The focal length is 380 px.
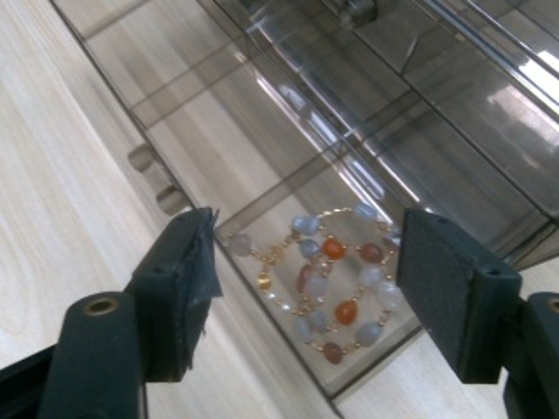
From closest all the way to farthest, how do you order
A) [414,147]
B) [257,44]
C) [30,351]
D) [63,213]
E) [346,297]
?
[346,297], [30,351], [63,213], [414,147], [257,44]

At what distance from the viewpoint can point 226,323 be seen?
177 mm

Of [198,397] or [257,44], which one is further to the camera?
[257,44]

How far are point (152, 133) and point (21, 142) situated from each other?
2.93 inches

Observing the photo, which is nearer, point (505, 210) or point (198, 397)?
point (198, 397)

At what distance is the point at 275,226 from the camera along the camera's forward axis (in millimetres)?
197

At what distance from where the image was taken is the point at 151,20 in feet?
0.824

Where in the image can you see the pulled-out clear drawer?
(191, 131)

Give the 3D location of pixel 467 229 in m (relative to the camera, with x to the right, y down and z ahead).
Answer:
(0.098, 0.011, 0.199)

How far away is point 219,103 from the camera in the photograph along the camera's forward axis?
227 millimetres

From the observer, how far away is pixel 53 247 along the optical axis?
189 mm

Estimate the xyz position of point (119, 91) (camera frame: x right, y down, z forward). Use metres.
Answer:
(-0.097, -0.072, 0.228)

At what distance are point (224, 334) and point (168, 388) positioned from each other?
0.033m

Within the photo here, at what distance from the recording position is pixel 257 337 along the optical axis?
17.6cm

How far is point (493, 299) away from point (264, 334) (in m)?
0.123

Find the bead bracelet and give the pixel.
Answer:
(327,283)

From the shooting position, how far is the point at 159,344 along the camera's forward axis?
0.228 ft

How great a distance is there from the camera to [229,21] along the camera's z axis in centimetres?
25.2

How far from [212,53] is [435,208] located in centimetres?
16.5
